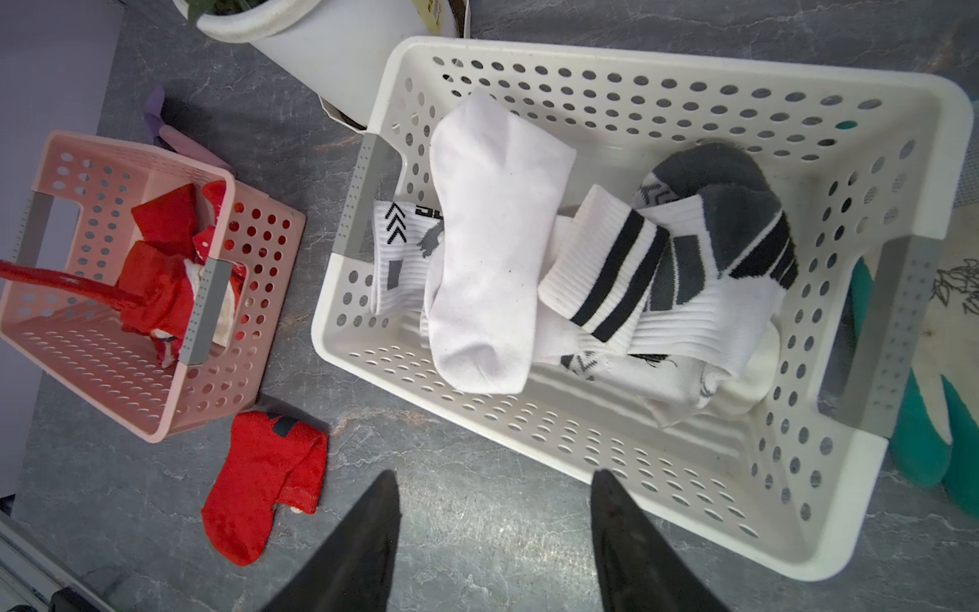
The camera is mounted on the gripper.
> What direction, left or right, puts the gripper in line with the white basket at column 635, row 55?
That's right.
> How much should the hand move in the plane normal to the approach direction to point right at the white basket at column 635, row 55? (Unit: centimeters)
Move 7.4 cm right and 11.4 cm up.
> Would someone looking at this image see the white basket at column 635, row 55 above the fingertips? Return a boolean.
True.
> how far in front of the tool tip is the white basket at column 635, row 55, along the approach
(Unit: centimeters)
The white basket at column 635, row 55 is 15.3 cm ahead.
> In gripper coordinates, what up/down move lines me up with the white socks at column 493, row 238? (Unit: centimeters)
You'd move 2.4 cm up.
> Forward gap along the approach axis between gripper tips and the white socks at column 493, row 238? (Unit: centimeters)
Estimated 14.0 cm.
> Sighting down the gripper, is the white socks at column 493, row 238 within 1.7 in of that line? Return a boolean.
true
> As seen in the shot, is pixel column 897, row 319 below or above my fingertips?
In the shot, pixel column 897, row 319 is above the fingertips.
